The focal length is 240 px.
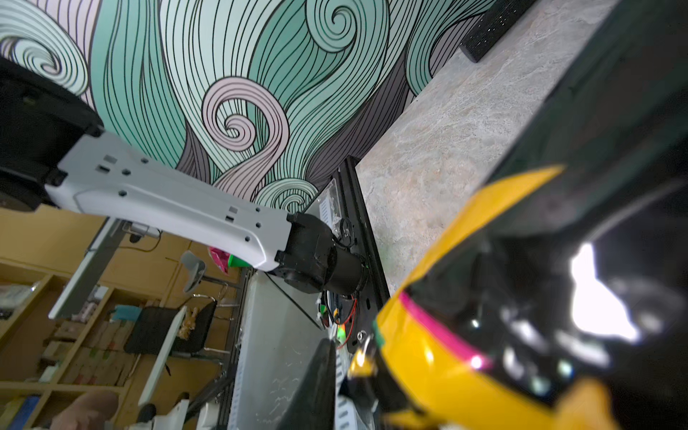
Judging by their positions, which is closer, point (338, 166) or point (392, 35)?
point (392, 35)

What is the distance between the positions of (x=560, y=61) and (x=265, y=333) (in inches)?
26.92

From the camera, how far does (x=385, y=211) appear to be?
16.05 inches

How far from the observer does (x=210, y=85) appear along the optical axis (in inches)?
18.44

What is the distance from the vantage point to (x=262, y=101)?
49.6 centimetres

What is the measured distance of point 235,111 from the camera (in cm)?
50.2

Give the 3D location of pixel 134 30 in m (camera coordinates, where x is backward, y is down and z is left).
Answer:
(-0.411, -0.289, 0.369)

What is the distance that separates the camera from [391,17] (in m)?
0.44

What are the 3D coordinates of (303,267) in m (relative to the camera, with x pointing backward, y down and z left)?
(-0.295, 0.063, 0.057)

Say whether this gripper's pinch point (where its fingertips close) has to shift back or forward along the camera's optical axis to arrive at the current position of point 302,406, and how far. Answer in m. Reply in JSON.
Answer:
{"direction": "back", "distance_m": 0.028}

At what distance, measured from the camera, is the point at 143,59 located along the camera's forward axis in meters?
0.44

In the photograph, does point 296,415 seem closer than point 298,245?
Yes

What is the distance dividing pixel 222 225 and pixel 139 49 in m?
0.41

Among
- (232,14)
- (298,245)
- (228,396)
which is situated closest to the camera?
(298,245)

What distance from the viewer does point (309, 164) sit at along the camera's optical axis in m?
0.60

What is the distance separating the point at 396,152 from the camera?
451 mm

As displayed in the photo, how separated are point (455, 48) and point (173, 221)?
55.3 cm

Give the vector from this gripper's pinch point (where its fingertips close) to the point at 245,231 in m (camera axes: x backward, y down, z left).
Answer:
(-0.171, -0.031, 0.116)

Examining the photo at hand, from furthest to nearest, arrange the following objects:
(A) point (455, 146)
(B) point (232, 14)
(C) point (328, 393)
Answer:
(B) point (232, 14) → (A) point (455, 146) → (C) point (328, 393)

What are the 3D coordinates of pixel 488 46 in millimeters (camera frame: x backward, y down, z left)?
(-360, -231, -206)

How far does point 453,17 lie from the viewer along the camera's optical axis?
0.45 m

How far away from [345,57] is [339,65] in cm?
1.6

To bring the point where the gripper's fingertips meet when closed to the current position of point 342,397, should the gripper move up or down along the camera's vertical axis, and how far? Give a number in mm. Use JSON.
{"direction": "down", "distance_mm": 182}

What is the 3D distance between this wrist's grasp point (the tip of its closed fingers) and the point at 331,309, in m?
0.31

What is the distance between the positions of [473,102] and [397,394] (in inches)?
14.74

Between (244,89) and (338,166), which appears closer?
(244,89)

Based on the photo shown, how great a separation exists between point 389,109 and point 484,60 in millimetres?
209
